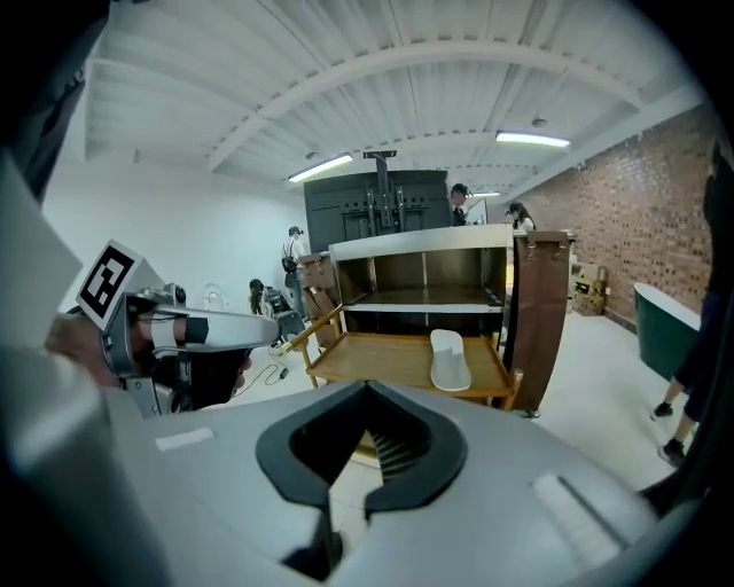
(1) Which has the larger depth value, the point at (278, 357) or the slipper at (449, 358)?
Solution: point at (278, 357)
(2) Please give distance of the point at (278, 213) from the point at (278, 357). Use m. Digits only.
Solution: 2.59
(3) How far into the scene is the point at (481, 247), counting from the camera in m? Digits only.
Solution: 0.53
(4) Checking: how far is the point at (318, 274) from my camera right now in m? Digits only.
Solution: 0.86
(5) Estimate the distance from the camera to the point at (340, 172). Use m. Digits only.
Solution: 3.04
(6) What is the depth value of the point at (436, 362) in m? Digits only.
Solution: 0.49
(7) which is deeper the point at (278, 213) or the point at (247, 214)
Solution: point at (278, 213)
